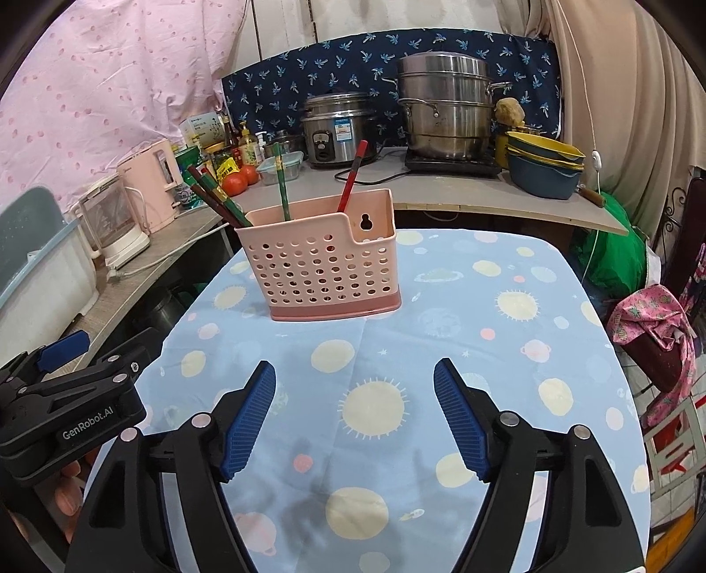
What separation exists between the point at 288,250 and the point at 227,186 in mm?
653

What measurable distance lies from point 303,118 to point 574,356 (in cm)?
95.0

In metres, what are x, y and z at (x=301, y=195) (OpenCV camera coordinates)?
(-0.141, -0.268, 0.679)

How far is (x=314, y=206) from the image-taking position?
333 mm

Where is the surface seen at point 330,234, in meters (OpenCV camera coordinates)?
(-0.027, -0.068, 0.297)

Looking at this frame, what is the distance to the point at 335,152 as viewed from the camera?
0.784 m

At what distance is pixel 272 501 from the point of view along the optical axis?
0.190 metres

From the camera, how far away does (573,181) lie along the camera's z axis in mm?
488

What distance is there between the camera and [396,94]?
0.854 meters

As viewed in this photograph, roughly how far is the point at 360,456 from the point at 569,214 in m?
0.667

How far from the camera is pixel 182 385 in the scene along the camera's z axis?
0.301 m

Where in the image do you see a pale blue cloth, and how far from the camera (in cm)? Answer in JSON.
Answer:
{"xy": [441, 318], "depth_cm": 33.5}

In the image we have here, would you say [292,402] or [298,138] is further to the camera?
[298,138]

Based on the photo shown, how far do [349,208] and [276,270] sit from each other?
0.394 feet

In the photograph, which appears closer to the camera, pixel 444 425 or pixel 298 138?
pixel 444 425

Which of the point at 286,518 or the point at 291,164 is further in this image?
the point at 291,164

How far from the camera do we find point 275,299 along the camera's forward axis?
1.176ft

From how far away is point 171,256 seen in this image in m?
0.470
